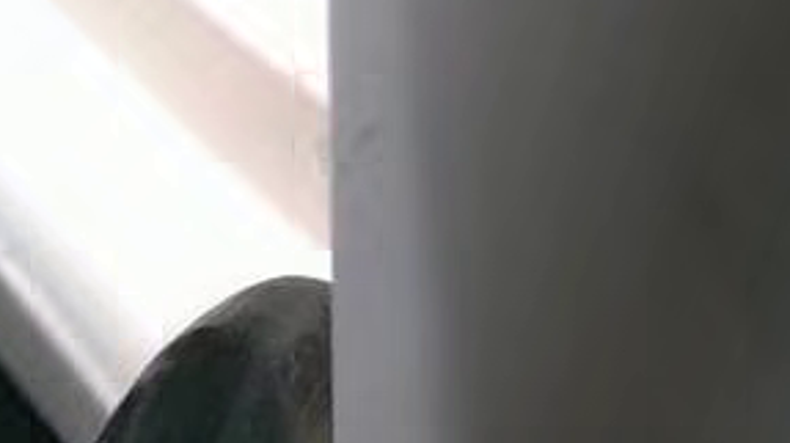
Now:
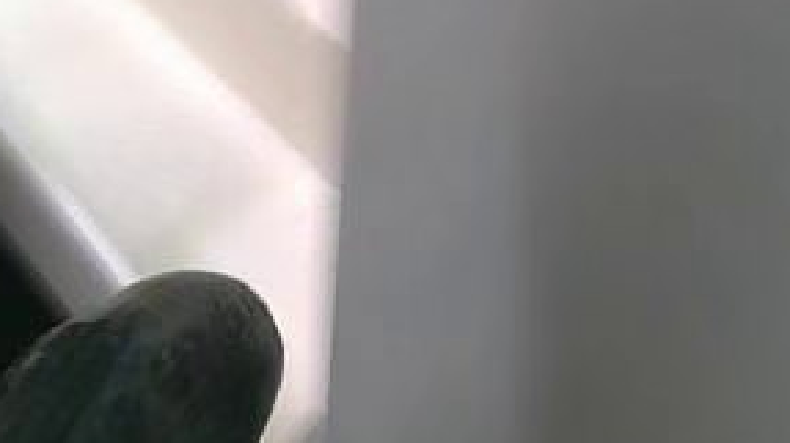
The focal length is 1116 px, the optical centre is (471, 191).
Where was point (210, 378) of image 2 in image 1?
moved
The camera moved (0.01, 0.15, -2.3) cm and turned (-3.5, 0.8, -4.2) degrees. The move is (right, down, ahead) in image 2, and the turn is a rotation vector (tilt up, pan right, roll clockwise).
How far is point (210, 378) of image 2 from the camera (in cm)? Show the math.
In image 1: it moved, so can't triangulate
Depth ~ 8.2 cm
